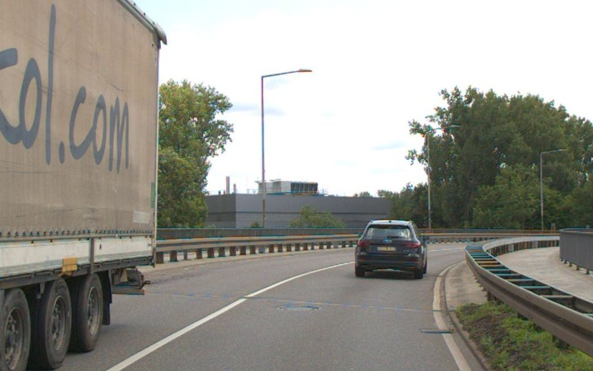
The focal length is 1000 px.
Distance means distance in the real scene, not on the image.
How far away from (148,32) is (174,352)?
4.18 m

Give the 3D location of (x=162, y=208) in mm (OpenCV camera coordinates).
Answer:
(-1914, 318, 14287)

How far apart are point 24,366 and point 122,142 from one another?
148 inches

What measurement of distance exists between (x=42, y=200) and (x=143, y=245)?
4.18 metres

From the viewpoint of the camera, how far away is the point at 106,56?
11.3 meters

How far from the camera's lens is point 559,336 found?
938cm

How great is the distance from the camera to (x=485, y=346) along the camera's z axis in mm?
11557

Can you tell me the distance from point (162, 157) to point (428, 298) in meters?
6.83

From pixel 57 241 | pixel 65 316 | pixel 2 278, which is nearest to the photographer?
pixel 2 278

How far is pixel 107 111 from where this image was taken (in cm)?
1130

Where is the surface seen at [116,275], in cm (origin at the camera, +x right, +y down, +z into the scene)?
(-215, 103, 1193)

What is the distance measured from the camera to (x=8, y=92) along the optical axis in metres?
8.06

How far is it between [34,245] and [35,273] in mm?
243

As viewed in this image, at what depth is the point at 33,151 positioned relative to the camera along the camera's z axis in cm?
873

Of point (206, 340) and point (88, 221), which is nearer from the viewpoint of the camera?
point (88, 221)

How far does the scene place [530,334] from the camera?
1118cm

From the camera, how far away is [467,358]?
442 inches

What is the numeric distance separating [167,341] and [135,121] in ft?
8.84

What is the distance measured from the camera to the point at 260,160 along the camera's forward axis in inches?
2013

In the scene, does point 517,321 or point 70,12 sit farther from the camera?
point 517,321

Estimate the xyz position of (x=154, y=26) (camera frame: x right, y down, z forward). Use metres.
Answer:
(-1.94, -2.06, 13.74)

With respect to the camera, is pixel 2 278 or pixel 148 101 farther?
pixel 148 101

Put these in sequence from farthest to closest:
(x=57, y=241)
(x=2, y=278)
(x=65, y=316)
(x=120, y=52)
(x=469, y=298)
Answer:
(x=469, y=298), (x=120, y=52), (x=65, y=316), (x=57, y=241), (x=2, y=278)
